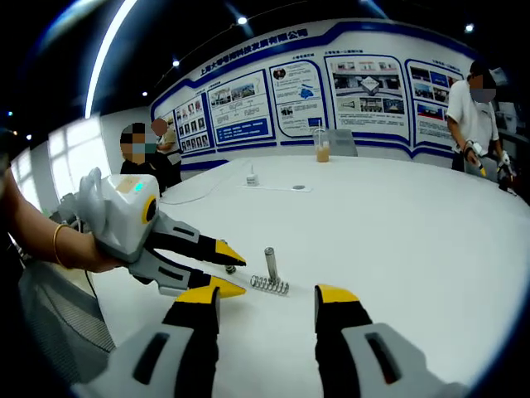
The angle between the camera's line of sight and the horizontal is 22°.
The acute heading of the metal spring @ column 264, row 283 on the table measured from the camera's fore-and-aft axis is 63°.
